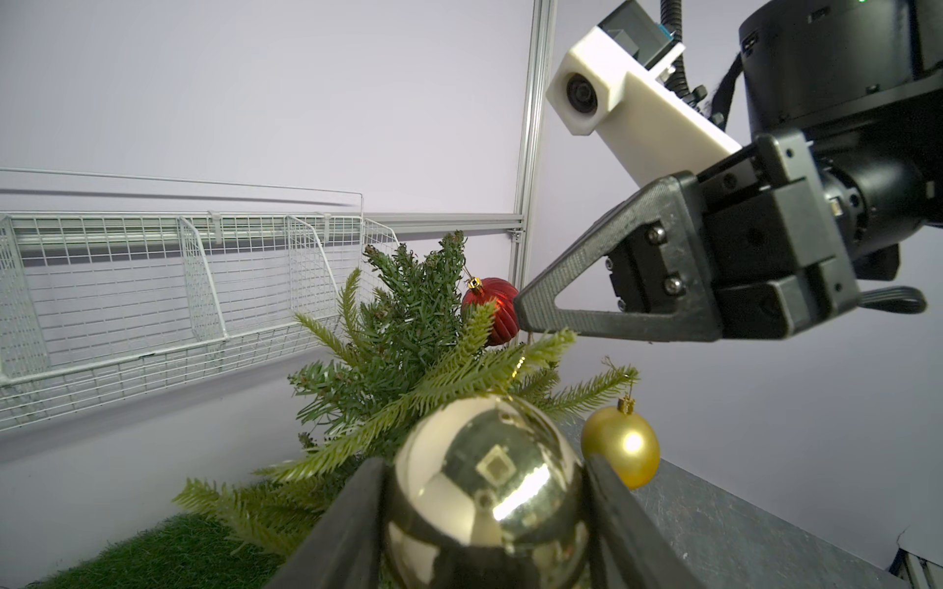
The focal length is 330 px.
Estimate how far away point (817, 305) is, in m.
0.105
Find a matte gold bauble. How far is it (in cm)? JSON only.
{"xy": [620, 436], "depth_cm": 25.3}
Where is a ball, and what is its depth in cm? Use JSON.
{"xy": [486, 522], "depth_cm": 6.7}
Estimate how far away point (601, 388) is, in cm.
25.7
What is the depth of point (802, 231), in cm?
10.2
